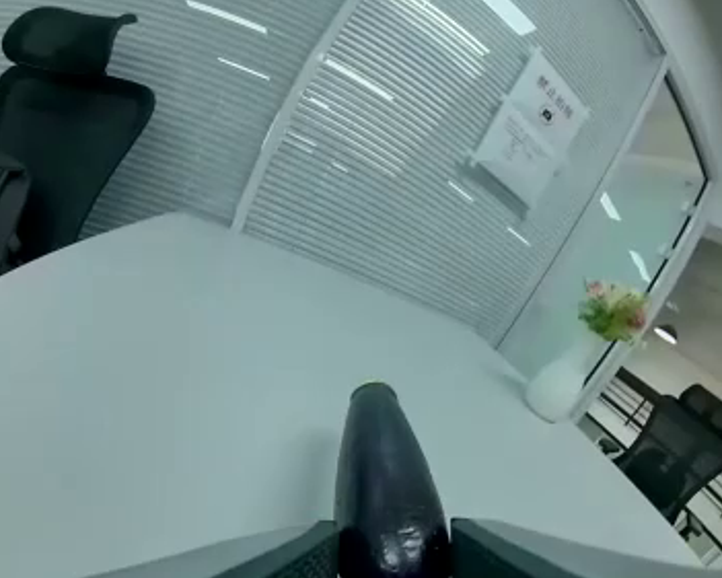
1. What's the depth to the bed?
No bed in this image
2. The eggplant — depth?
Approximately 0.102 m
